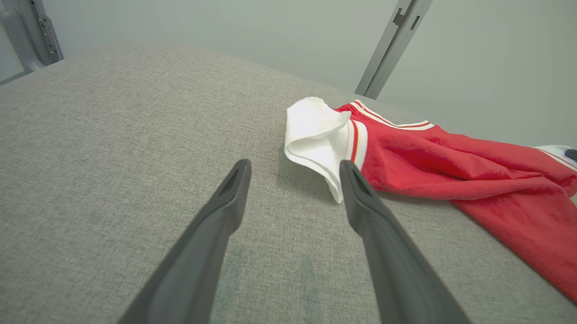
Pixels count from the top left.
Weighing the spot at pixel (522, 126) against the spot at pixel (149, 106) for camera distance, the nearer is the spot at pixel (149, 106).
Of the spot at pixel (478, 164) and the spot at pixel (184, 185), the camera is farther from the spot at pixel (478, 164).
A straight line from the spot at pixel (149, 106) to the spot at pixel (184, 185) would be 11.0 centimetres long.
